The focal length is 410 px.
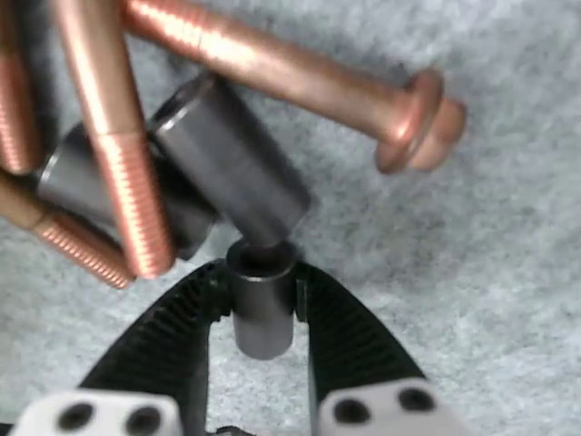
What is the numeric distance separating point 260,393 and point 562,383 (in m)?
0.11

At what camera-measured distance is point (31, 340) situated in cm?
15.0

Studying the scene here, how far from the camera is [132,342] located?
9.4cm

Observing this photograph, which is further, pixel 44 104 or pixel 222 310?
pixel 222 310

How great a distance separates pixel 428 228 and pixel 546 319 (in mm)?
54

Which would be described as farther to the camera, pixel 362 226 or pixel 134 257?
pixel 362 226

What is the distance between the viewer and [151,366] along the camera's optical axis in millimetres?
88

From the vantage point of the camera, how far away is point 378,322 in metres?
0.10

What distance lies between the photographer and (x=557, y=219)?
10.3 cm

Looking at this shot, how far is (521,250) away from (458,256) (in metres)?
0.02

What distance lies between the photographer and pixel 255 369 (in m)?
0.15

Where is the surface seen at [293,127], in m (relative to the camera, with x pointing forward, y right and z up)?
(0.094, 0.002, 0.020)

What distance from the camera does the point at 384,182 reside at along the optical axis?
0.10 metres

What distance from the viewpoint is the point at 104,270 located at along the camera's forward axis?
112 mm

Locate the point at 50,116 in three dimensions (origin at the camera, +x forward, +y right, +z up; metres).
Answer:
(0.094, -0.053, 0.022)

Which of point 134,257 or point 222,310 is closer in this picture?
point 134,257

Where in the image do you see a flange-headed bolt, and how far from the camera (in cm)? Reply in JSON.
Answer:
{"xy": [300, 86], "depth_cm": 7.3}

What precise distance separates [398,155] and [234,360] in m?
0.11
